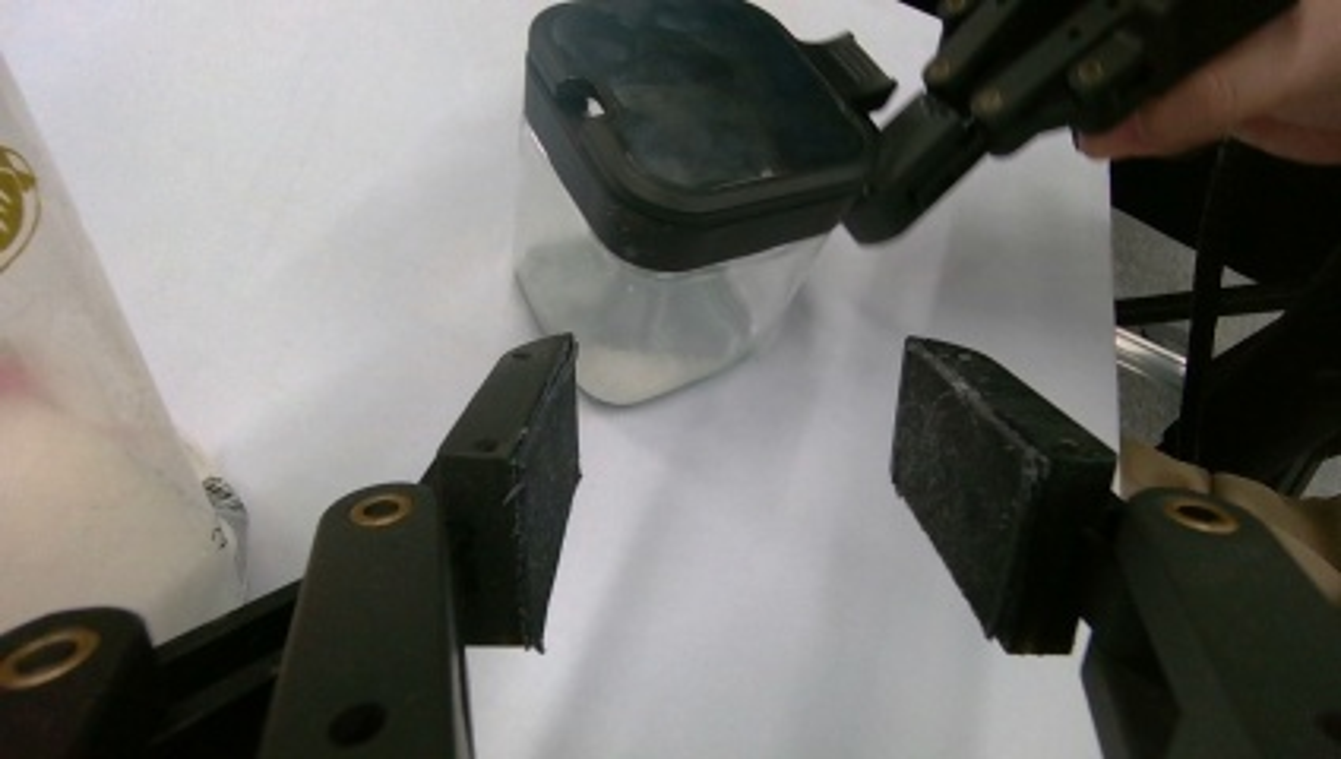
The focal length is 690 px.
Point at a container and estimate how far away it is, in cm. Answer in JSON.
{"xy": [700, 137], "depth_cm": 15.6}
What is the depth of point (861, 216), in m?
0.195
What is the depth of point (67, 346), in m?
0.085
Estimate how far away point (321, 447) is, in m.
0.185
